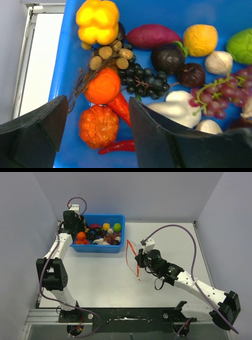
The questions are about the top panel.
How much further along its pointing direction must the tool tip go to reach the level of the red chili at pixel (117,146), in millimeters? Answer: Approx. 7 mm.
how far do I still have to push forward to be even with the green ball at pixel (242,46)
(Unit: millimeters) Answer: 146 mm more.
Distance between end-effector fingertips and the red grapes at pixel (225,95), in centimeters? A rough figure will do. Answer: 25 cm.
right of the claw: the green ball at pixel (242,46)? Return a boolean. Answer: true
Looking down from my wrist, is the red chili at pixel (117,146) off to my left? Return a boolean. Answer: false
